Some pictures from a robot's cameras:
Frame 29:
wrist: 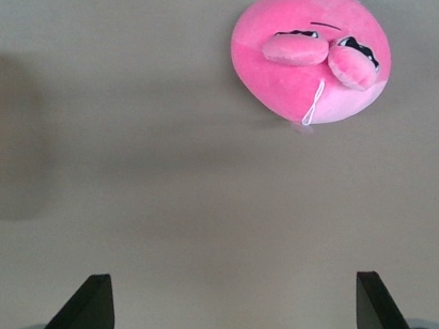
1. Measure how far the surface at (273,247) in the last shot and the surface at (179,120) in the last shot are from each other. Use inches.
approximately 9.6 in
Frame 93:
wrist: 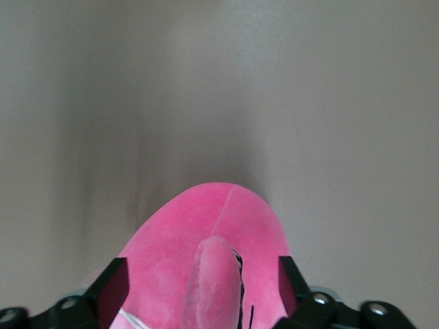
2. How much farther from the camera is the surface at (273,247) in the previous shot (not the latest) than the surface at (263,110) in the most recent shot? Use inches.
12.5 in
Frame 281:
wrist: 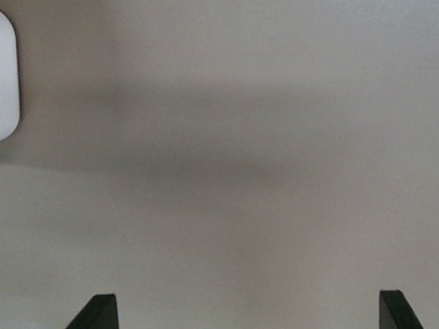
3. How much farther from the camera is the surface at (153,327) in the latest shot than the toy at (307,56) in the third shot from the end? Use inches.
15.9 in
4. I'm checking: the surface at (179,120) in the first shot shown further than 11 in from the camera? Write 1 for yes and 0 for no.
1
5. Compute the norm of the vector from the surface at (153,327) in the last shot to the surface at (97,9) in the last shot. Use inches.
approximately 20.1 in
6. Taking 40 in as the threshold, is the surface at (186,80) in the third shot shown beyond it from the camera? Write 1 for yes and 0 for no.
0
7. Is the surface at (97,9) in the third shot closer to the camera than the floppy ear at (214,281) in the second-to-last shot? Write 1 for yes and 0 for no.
0
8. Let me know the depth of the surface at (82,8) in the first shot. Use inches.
approximately 22.3 in
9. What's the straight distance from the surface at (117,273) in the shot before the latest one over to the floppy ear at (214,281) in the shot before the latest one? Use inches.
approximately 2.7 in
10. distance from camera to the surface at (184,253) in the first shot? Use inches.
approximately 26.5 in
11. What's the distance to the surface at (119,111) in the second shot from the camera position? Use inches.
approximately 13.6 in
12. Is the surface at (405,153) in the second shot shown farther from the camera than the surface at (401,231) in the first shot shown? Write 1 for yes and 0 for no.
0
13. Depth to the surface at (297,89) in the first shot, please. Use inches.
approximately 16.9 in
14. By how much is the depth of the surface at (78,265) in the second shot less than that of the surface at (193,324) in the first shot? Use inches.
15.8 in
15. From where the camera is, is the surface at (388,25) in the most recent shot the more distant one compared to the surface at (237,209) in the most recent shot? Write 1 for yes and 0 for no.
0
